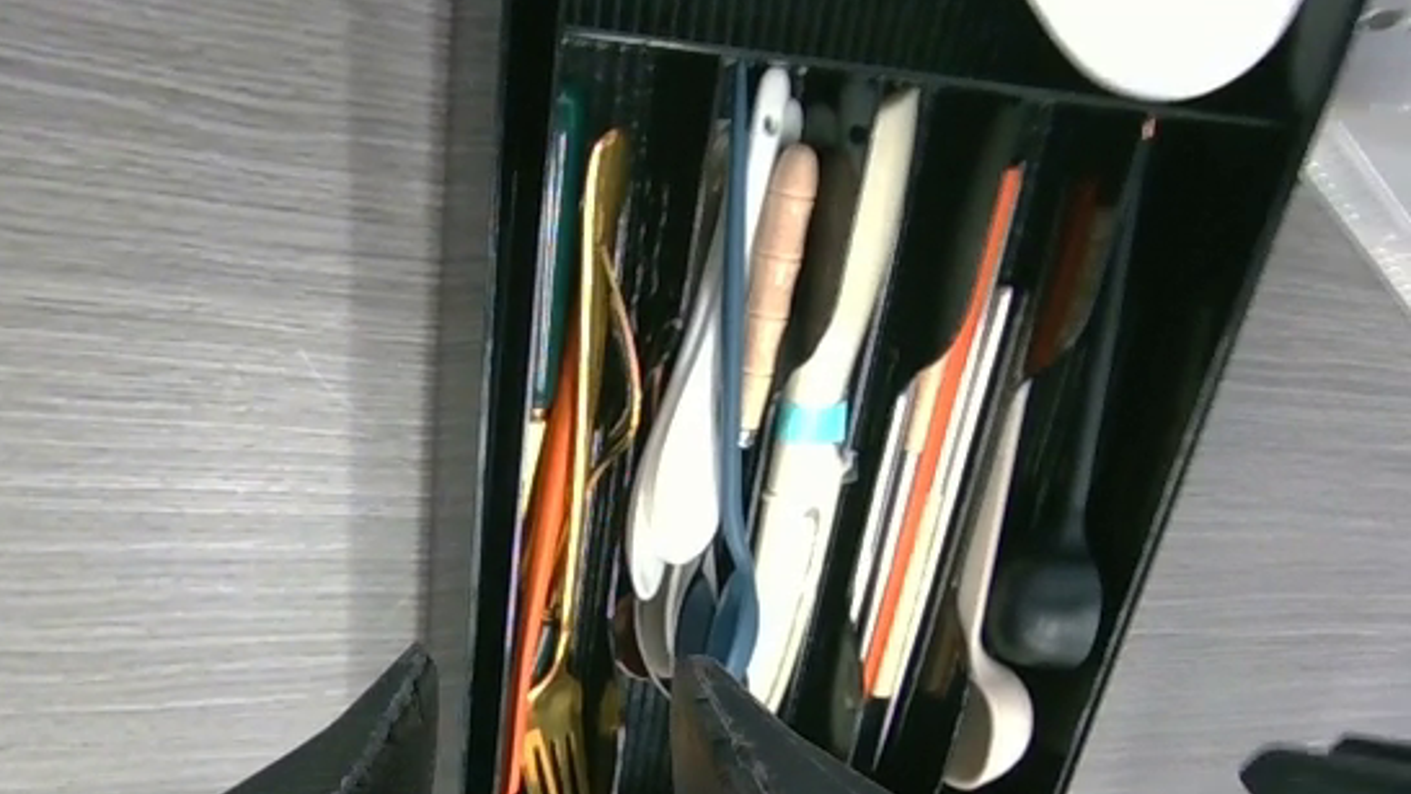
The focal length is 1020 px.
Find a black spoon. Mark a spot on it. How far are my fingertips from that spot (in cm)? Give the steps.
Where the fingertips would meet: at (563, 663), depth ≈ 14.9 cm
Black spoon: at (1045, 609), depth ≈ 32.9 cm
Forward = object depth - fingertip depth = 32.9 - 14.9 = 18.0 cm
Right of the fingertips ≈ 15.3 cm
Down from the fingertips ≈ 0.5 cm
Straight-line distance = √(forward² + right² + down²) = √(18.0² + 15.3² + 0.5²) = 23.6 cm
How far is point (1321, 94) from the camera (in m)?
0.265
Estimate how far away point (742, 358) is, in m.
0.273
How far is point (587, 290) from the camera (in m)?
0.256
